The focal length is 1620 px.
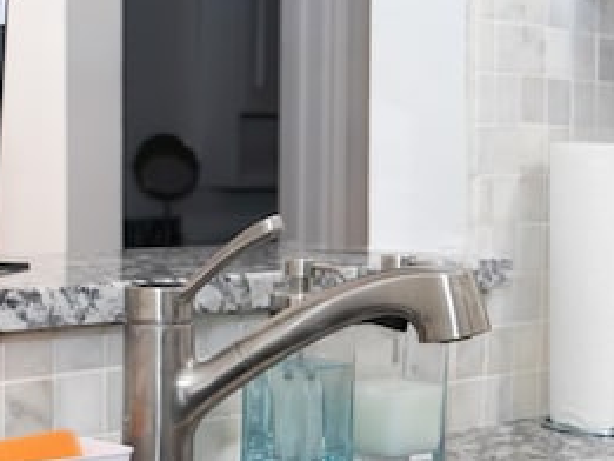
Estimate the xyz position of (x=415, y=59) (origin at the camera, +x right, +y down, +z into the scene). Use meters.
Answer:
(0.11, -0.17, 1.69)

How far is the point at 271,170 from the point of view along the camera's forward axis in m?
2.67

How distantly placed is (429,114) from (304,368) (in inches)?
18.7

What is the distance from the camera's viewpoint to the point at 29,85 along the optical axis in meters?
2.31

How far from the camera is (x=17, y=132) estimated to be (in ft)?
7.54

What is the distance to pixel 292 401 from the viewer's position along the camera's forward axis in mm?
1277

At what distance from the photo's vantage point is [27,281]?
125cm

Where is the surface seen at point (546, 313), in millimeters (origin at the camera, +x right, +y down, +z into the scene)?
(257, 90, 1755)

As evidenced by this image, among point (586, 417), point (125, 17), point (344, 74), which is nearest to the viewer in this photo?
point (586, 417)

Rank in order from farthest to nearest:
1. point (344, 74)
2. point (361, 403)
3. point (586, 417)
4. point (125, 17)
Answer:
1. point (125, 17)
2. point (344, 74)
3. point (586, 417)
4. point (361, 403)

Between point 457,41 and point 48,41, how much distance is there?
82 centimetres

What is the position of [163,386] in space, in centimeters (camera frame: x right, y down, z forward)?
(-10, 11, 118)

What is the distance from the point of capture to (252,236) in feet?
3.73

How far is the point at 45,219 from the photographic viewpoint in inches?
90.8

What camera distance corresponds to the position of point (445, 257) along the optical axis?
1649 millimetres

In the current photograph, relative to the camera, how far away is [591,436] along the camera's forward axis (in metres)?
1.62

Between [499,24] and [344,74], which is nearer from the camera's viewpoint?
[499,24]

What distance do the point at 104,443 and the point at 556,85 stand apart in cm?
79

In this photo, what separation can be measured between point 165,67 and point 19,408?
1.51m

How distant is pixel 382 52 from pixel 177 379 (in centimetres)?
63

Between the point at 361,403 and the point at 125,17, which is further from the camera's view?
the point at 125,17

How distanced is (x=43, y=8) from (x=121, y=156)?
0.26 meters

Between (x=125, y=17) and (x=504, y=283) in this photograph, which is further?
(x=125, y=17)
